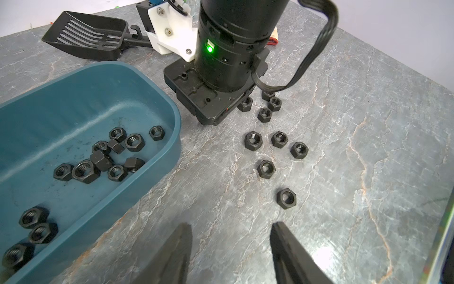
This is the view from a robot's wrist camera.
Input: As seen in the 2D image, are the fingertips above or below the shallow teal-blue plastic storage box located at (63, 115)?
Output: The fingertips appear below the shallow teal-blue plastic storage box located at (63, 115) in the 2D image.
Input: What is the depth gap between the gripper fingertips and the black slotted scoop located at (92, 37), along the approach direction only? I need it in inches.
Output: About 12.4 inches.
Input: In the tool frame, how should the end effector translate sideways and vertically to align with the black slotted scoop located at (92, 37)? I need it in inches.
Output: You'd move 10.9 inches to the left and 4.6 inches up.
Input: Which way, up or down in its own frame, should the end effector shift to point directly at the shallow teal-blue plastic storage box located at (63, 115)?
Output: It's up.
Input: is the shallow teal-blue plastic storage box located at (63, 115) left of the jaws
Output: yes
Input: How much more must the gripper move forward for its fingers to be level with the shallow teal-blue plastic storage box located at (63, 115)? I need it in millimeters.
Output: Close to 136 millimeters.
